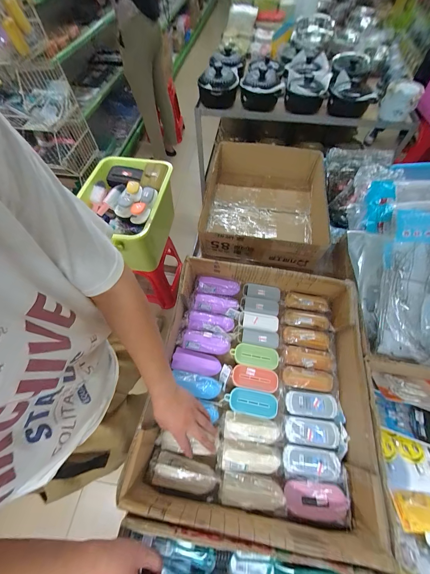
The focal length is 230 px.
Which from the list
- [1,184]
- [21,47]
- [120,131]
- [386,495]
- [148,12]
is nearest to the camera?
[1,184]

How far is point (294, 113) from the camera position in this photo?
1.228 m

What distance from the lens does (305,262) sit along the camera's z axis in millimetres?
778

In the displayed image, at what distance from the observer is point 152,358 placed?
17.28 inches

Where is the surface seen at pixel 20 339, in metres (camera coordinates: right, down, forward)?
(-0.196, 0.053, 0.229)

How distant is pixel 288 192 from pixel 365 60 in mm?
867

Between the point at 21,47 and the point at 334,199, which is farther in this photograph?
the point at 21,47

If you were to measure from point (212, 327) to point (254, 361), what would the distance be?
0.494 feet

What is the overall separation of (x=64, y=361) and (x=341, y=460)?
2.103 feet

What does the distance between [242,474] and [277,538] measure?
133 mm

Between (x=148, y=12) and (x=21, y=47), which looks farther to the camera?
(x=148, y=12)

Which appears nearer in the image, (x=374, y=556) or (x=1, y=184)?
(x=1, y=184)

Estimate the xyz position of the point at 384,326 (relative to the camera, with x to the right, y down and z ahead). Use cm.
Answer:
(43.8, 10.3, 58.9)

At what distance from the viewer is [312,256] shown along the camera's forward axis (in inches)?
28.95

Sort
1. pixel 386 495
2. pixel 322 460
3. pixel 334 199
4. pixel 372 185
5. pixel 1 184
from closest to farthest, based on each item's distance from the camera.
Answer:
1. pixel 1 184
2. pixel 386 495
3. pixel 322 460
4. pixel 372 185
5. pixel 334 199

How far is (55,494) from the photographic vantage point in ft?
1.261

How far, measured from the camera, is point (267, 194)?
0.981 meters

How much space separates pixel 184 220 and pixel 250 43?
52.71 inches

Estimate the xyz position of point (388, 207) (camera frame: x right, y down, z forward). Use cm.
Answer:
(50.5, -23.2, 66.2)

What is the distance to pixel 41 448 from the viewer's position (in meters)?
0.289

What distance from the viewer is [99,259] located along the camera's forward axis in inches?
12.04

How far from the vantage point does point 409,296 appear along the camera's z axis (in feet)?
1.828

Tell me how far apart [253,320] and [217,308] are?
0.378 feet
